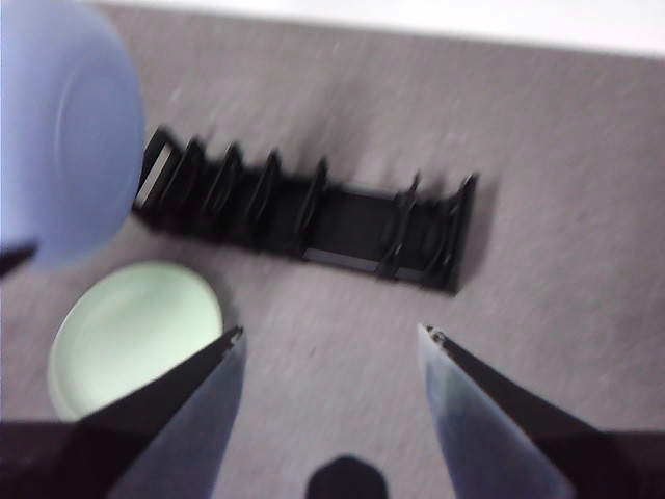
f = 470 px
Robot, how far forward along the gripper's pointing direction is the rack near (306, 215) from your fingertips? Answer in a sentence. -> That'd be 429 millimetres.
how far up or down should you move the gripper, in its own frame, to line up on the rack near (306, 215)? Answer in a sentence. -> The up/down move of the end effector in its own frame that lines it up with the rack near (306, 215) is 97 millimetres down.
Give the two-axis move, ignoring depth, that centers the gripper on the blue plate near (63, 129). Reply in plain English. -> 195 millimetres to the left and 30 millimetres up in the end effector's frame.
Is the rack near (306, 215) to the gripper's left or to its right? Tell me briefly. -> Left, judging by the image.
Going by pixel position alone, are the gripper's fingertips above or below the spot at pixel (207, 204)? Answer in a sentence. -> In the picture, the gripper's fingertips are below the spot at pixel (207, 204).
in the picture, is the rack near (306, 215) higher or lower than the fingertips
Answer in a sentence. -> The rack near (306, 215) is higher in the picture.
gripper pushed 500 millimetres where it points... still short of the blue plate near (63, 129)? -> No.
